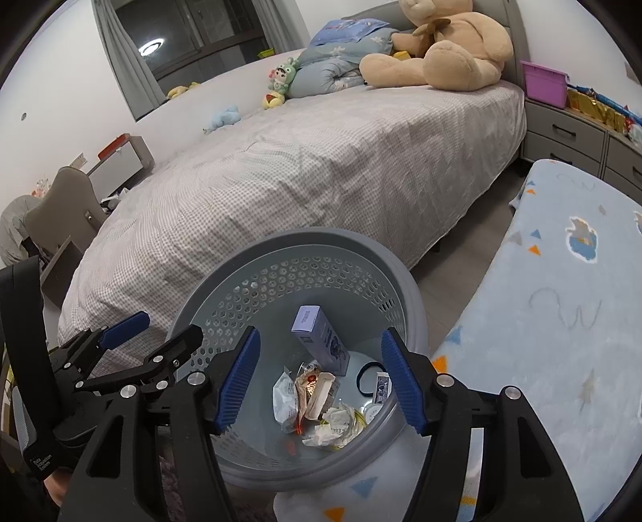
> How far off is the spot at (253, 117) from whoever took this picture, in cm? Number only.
118
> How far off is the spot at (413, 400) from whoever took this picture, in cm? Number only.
7
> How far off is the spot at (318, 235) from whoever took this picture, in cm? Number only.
27
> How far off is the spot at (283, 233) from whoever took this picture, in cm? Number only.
29
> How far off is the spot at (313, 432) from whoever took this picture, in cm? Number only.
34
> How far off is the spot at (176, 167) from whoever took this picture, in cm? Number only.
78
